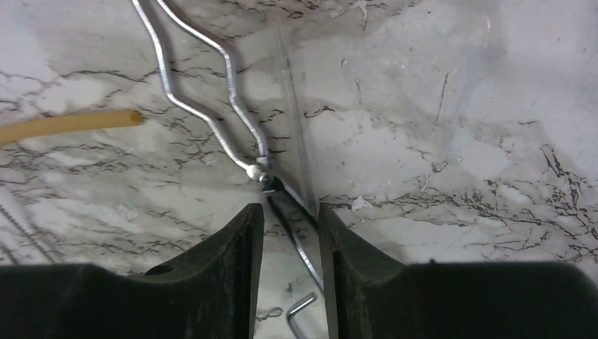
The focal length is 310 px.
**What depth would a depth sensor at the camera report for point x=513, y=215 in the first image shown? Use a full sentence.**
The estimated depth of point x=513, y=215 in the first image shown from the camera is 16.0 cm.

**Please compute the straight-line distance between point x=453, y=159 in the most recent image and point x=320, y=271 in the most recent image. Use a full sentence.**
Going straight from point x=453, y=159 in the most recent image to point x=320, y=271 in the most recent image covers 9.2 cm.

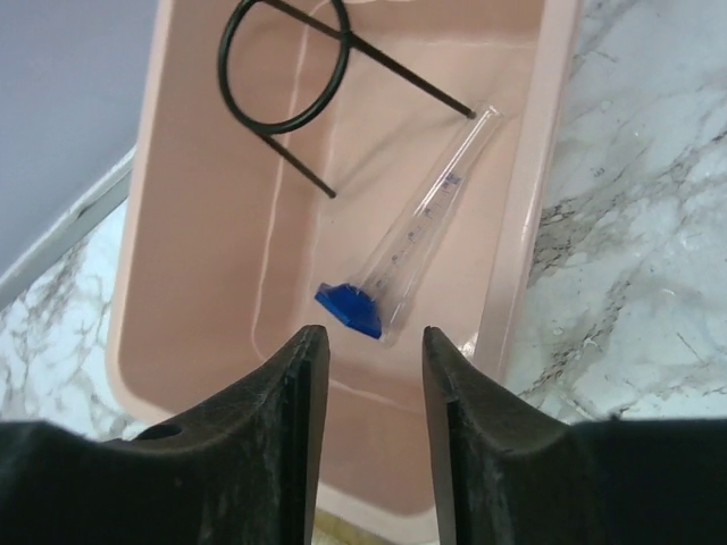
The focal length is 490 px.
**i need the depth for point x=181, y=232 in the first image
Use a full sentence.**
The camera sees point x=181, y=232 in the first image at a depth of 16.4 cm.

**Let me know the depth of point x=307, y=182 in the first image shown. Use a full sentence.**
Point x=307, y=182 in the first image shown sits 15.4 cm from the camera.

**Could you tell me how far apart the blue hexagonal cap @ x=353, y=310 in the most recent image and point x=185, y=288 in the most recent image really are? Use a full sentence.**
The blue hexagonal cap @ x=353, y=310 in the most recent image and point x=185, y=288 in the most recent image are 10.5 cm apart.

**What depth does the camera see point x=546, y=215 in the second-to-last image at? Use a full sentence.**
Point x=546, y=215 in the second-to-last image is at a depth of 16.0 cm.

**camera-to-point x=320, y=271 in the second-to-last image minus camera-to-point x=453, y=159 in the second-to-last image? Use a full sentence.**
How much farther point x=320, y=271 in the second-to-last image is than point x=453, y=159 in the second-to-last image from the camera: 2.3 cm.

